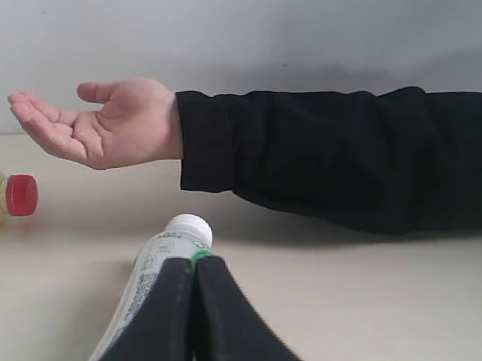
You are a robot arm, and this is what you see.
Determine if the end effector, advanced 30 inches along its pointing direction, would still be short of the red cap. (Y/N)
N.
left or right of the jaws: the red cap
left
